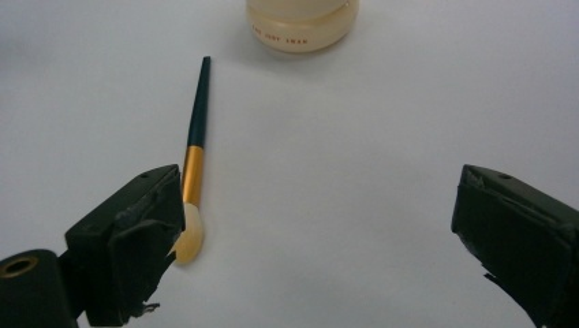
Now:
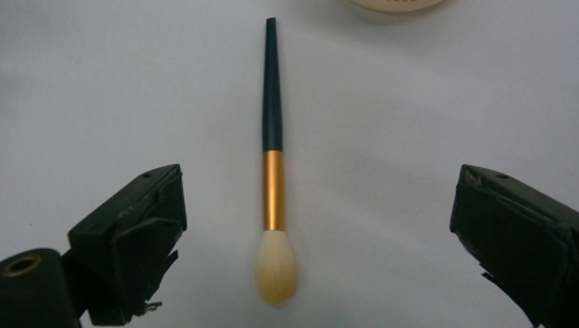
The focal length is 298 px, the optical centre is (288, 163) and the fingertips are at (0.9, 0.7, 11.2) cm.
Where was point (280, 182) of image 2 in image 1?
[199, 171]
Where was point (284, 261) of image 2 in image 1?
[192, 229]
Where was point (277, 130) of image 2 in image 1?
[201, 131]
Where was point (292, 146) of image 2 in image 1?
[214, 146]
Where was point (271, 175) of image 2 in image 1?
[190, 164]
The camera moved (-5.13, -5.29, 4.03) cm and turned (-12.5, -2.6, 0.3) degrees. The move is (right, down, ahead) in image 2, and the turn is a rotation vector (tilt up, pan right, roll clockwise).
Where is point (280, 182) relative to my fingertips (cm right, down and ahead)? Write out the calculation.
In image 1: (199, 171)
Lens distortion: small
Without the rotation = (199, 171) rotated by (12.5, 2.6, -0.3) degrees = (212, 106)
Shift in y = 106 − 182 = -76 px
Pixels from centre = 106 − 163 = -57 px
Depth = (focal length × move down − pixels from centre × move ahead) / shift = (298 × (-5.29) − (-57) × 4.03) / (-76) = (-1576.42 − (-229.71)) / (-76) = -1346.71 / (-76) = 17.7 cm
Right of the camera = (x − centre x) × depth / focal length = (280 − 288) × 17.7 / 298 = -0.5 cm
Down from the camera = (y − centre y) × depth / focal length = (182 − 163) × 17.7 / 298 = 1.1 cm
Offset = (right, down, depth) − fingertips = (-0.5, 1.1, 17.7) − (0.9, 0.7, 11.2) = (-1.4, 0.4, 6.5) cm
Between the fingers? no
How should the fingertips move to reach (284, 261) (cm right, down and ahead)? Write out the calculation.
In image 1: (192, 229)
Lens distortion: small
Without the rotation = (192, 229) rotated by (12.5, 2.6, -0.3) degrees = (209, 163)
Shift in y = 163 − 261 = -98 px
Pixels from centre = 163 − 163 = 0 px
Depth = (focal length × move down − pixels from centre × move ahead) / shift = (298 × (-5.29) − 0 × 4.03) / (-98) = (-1576.42 − 0) / (-98) = -1576.42 / (-98) = 16.1 cm
Right of the camera = (x − centre x) × depth / focal length = (284 − 288) × 16.1 / 298 = -0.2 cm
Down from the camera = (y − centre y) × depth / focal length = (261 − 163) × 16.1 / 298 = 5.3 cm
Offset = (right, down, depth) − fingertips = (-0.2, 5.3, 16.1) − (0.9, 0.7, 11.2) = (-1.1, 4.6, 4.9) cm
Between the fingers? no
